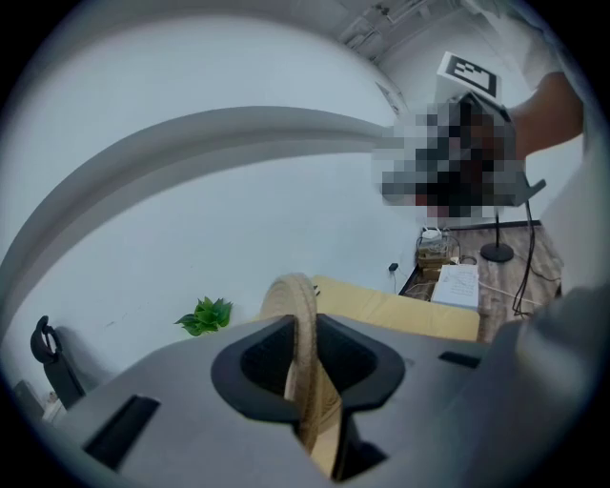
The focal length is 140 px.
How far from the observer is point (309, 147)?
71.0cm

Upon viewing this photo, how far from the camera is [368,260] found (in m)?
0.916

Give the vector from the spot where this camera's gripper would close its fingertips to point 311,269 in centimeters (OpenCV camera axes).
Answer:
(1.9, 6.9, 57.9)

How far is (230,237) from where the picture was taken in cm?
51.4

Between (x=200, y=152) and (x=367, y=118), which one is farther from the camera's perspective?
(x=367, y=118)

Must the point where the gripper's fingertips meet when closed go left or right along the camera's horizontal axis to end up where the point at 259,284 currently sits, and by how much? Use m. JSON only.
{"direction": "left", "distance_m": 0.196}

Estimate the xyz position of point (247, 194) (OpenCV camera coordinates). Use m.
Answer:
(-0.238, -0.202, 0.549)

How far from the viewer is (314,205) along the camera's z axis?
2.326ft

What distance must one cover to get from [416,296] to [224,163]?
1.714m

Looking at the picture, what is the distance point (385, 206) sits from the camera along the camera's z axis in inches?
41.77

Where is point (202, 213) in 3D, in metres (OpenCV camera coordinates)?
(-0.382, -0.116, 0.462)

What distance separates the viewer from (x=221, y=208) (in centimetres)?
49.9

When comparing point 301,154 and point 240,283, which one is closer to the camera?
point 240,283

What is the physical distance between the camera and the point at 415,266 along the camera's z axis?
1.385 meters

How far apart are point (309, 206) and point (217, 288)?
0.541 meters

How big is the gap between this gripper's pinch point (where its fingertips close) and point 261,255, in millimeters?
500

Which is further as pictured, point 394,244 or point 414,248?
point 414,248

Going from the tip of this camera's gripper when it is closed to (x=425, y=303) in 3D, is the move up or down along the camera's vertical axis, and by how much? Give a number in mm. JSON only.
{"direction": "down", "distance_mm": 101}

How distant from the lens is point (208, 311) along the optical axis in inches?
16.72

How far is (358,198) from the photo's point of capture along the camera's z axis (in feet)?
2.923

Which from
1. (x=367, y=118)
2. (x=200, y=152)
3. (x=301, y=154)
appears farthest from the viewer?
(x=367, y=118)

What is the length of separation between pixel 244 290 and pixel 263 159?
0.571 metres

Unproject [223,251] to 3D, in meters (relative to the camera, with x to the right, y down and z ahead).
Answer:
(-0.309, 0.027, 0.500)

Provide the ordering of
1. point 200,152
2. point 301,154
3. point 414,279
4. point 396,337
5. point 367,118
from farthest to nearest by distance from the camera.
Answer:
point 414,279, point 367,118, point 301,154, point 200,152, point 396,337

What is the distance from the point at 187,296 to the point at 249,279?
9.69 inches

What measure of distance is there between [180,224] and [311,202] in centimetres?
57.1

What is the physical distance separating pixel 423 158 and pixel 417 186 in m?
0.027
